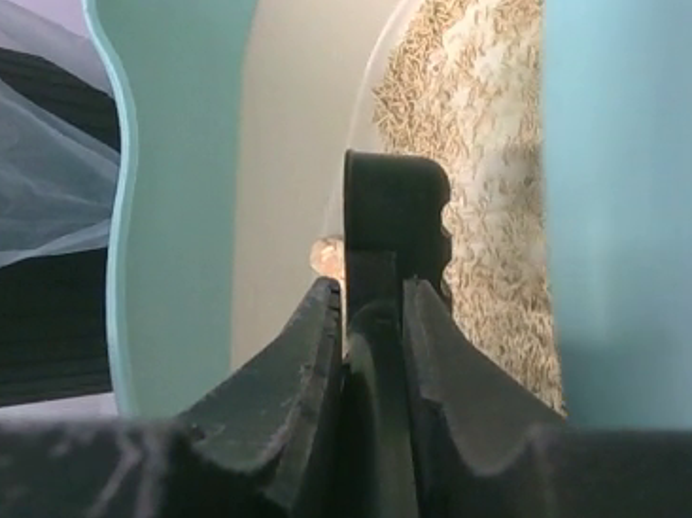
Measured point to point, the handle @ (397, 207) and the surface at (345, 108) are 24 cm apart.
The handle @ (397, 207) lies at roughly 18 cm from the camera.
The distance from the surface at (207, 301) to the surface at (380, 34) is 17 cm.
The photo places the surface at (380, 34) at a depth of 40 cm.
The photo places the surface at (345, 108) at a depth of 41 cm.
